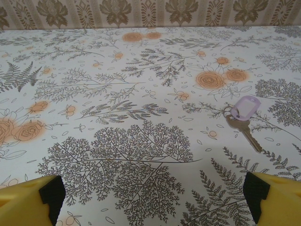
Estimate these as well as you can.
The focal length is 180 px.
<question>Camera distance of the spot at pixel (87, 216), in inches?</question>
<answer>6.0 inches</answer>
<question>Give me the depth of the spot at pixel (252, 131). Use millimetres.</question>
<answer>202 millimetres</answer>
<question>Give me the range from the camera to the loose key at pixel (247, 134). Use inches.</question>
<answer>7.9 inches</answer>
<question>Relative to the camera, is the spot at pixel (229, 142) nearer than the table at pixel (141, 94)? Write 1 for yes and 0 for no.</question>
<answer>1</answer>
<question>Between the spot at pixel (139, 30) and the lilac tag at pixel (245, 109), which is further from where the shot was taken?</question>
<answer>the spot at pixel (139, 30)</answer>
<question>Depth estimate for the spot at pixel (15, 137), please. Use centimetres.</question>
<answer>20.8 centimetres</answer>
